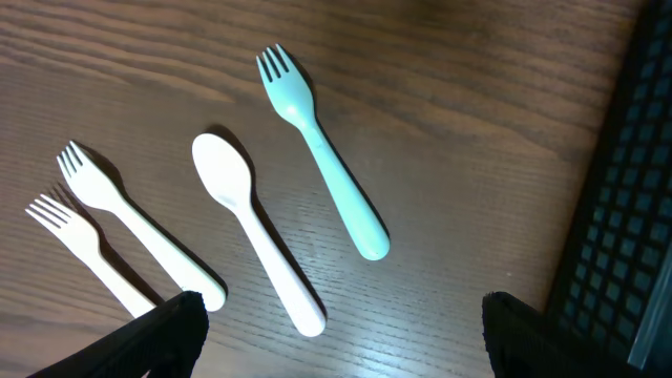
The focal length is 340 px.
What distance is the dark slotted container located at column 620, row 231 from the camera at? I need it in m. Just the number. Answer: 0.191
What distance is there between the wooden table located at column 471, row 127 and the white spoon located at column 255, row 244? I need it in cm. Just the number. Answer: 16.7
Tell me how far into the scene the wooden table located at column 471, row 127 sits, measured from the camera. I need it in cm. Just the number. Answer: 22.6
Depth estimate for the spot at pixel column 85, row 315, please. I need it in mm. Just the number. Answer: 259
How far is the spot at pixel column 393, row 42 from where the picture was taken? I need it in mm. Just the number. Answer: 223
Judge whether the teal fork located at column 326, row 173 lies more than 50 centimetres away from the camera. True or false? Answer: False.
